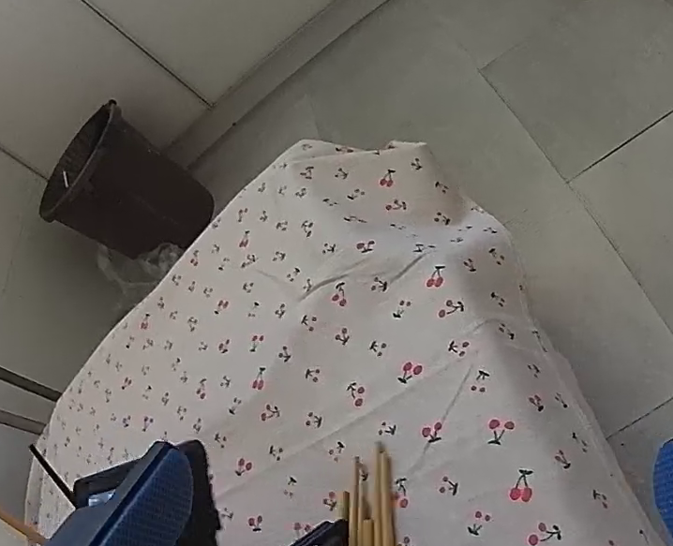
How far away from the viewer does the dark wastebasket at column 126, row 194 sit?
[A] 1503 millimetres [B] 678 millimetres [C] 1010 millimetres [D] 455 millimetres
C
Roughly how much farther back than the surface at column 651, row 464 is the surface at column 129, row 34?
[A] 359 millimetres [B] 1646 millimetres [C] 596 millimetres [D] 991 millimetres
C
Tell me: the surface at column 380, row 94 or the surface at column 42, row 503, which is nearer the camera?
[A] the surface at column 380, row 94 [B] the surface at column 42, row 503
B
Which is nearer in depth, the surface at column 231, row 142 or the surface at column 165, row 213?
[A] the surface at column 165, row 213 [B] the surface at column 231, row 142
A
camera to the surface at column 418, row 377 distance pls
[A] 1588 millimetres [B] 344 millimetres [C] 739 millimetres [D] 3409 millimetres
B
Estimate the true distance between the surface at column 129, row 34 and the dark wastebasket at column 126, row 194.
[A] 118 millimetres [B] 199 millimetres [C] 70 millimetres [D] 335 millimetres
D
